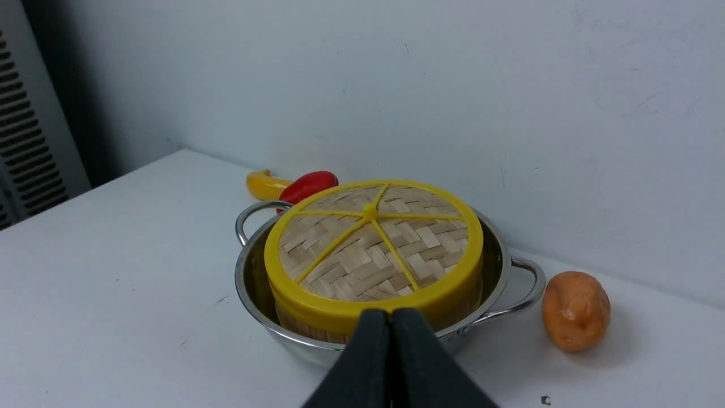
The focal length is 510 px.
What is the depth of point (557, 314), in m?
0.468
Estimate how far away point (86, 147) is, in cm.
129.5
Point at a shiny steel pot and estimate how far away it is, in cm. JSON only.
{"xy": [318, 352], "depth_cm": 44.5}
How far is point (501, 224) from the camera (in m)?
0.650
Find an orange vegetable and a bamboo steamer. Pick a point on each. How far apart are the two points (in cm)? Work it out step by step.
Orange vegetable: at (575, 304), depth: about 46.3 cm
Bamboo steamer: at (374, 247), depth: about 48.4 cm
Difference across the image: about 18.7 cm
Depth difference = 48.4 - 46.3 = 2.1 cm
Total distance = sqrt(difference across the image^2 + depth difference^2) = sqrt(18.7^2 + 2.1^2) = 18.8 cm
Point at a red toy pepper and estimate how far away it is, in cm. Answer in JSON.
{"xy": [315, 182], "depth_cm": 68.0}
